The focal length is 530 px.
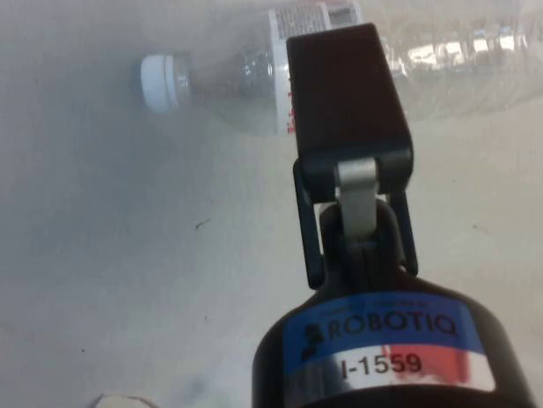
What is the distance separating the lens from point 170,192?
40.4 centimetres

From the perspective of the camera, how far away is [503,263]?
0.484 meters

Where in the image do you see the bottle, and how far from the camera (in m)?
[444, 51], 0.276 m

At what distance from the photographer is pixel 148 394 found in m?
0.592

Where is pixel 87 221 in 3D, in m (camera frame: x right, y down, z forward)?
(-0.143, 0.014, 0.418)

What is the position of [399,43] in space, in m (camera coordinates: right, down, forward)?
(0.065, -0.081, 0.276)

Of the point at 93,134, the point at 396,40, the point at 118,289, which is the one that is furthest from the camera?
the point at 118,289

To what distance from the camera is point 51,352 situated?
1.743 ft

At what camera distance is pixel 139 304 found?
1.609 feet

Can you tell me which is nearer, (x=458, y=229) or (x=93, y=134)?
(x=93, y=134)

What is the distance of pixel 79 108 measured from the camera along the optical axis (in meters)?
0.352

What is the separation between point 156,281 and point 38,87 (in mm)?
197

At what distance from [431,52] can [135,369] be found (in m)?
0.441

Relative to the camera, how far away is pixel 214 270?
0.465 m

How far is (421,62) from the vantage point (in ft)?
0.910

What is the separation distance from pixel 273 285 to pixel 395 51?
26.4cm

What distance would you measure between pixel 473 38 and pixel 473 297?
310 mm

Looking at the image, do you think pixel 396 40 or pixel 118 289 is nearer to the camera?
pixel 396 40
